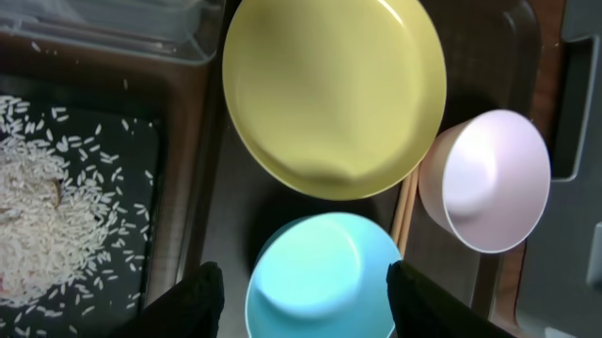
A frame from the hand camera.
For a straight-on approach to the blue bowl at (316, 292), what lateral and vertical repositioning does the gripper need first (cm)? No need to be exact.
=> right by 1, down by 13
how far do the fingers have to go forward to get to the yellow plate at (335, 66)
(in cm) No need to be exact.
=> 19
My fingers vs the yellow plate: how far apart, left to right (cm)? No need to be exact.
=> right by 3
